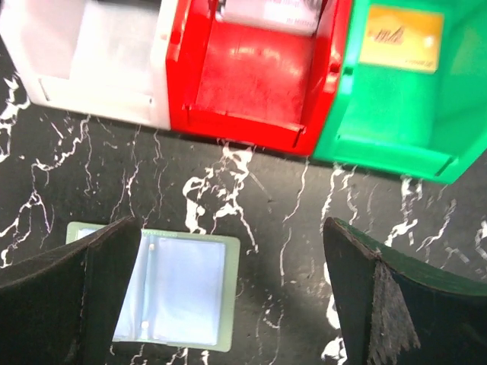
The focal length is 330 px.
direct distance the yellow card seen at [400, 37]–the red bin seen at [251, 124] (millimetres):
171
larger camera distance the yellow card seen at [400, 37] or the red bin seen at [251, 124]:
yellow card
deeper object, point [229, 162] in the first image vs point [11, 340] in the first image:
point [229, 162] in the first image
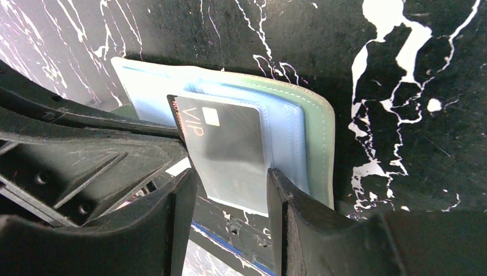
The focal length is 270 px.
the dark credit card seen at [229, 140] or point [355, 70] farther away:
dark credit card seen at [229, 140]
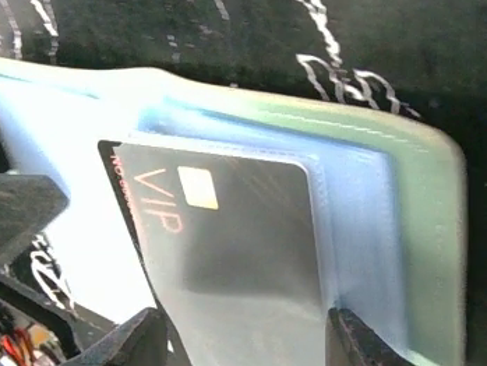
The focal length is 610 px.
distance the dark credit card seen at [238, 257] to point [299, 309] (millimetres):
20
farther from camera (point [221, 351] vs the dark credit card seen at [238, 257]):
point [221, 351]
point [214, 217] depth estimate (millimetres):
144
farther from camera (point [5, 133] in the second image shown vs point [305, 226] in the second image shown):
point [5, 133] in the second image shown
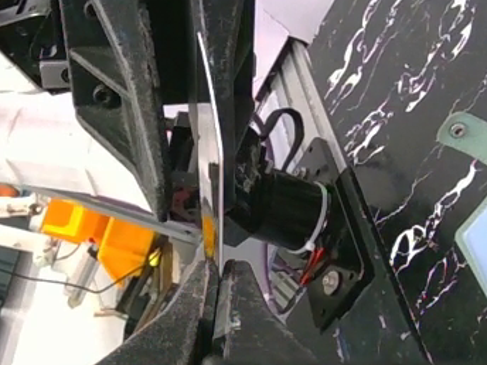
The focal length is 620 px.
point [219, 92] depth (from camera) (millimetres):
170
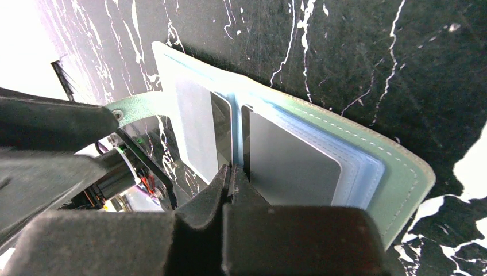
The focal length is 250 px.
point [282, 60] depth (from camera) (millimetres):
97
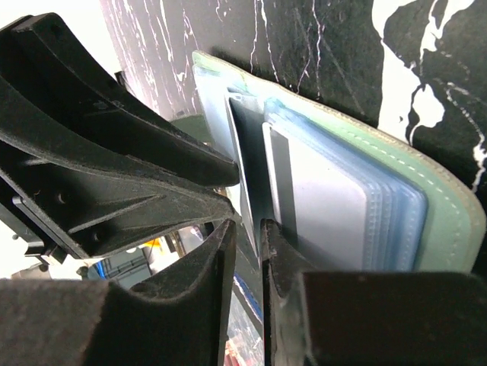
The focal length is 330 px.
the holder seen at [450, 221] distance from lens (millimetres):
67
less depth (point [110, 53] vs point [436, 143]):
point [436, 143]
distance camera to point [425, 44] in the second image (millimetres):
79
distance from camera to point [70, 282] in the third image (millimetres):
223
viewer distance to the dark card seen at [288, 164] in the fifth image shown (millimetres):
114
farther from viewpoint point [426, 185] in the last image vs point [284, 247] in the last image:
point [284, 247] in the last image
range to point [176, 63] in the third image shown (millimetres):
149
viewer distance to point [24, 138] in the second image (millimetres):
130
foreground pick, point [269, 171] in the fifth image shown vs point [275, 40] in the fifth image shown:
point [275, 40] in the fifth image shown
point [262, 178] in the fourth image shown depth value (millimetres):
489
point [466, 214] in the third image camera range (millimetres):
117
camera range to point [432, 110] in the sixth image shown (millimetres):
67
